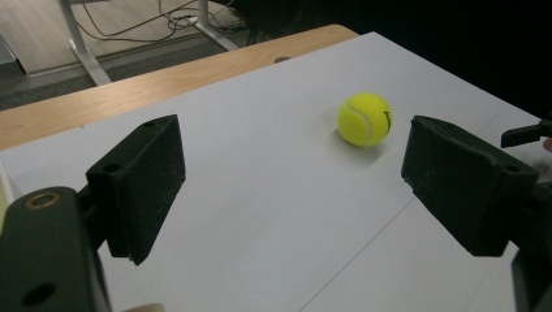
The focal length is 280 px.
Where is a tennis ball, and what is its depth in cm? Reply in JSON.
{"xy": [365, 116], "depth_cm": 32.5}
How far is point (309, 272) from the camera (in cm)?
24.7
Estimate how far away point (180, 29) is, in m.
2.013
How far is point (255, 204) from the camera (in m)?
0.286
